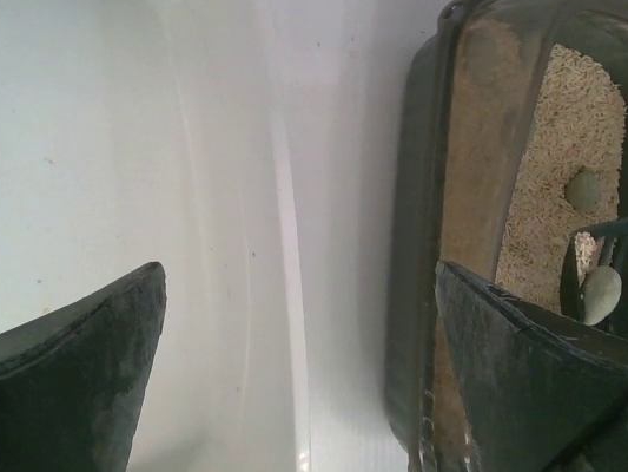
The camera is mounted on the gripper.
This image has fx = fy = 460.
How far back from the lens is the surface at x=65, y=299 in cm? Use a full sentence.
Relative to the camera, the surface at x=65, y=299 sits at a depth of 23.7cm.
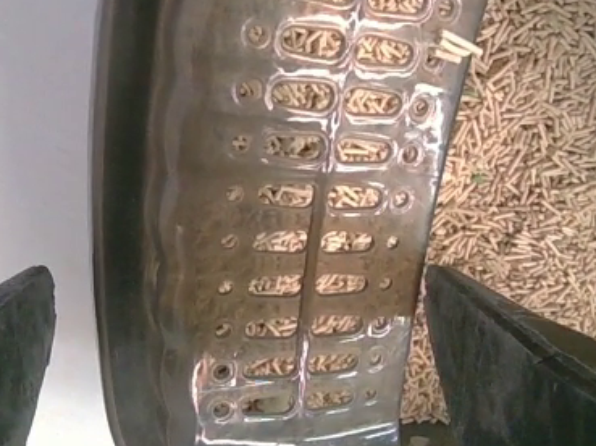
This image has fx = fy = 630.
How far back from the lens is the surface at x=197, y=92 in cm? Use a full sentence.
Relative to the camera, the surface at x=197, y=92 sits at a depth of 11.3cm.
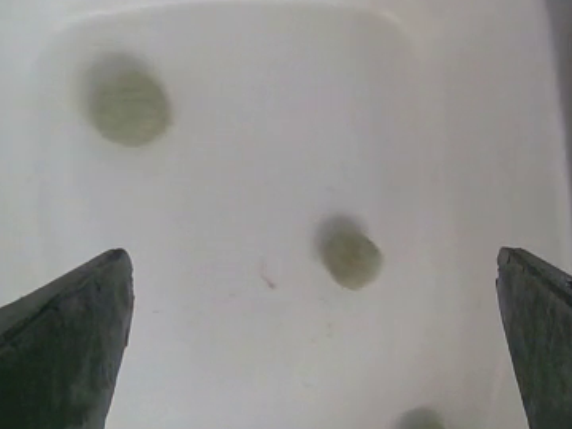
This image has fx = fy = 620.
How far back from the lens is the surface at x=185, y=312 in cm? Use a full sentence.
Relative to the camera, the surface at x=185, y=312 sits at a depth of 32.3cm.
